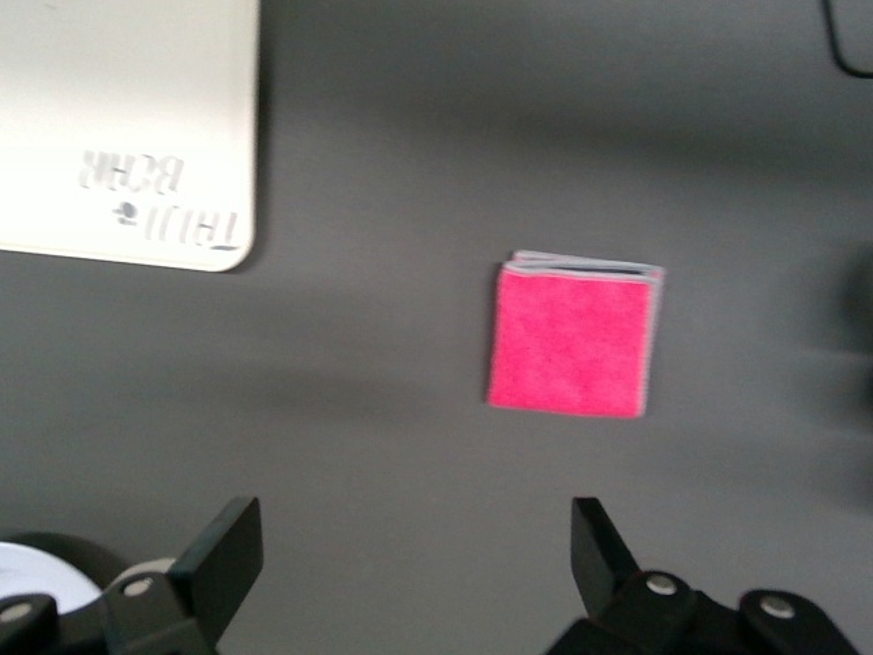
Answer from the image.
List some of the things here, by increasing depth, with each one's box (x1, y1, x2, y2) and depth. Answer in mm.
- pink folded cloth: [488, 251, 664, 418], 405 mm
- white round object: [0, 542, 101, 614], 463 mm

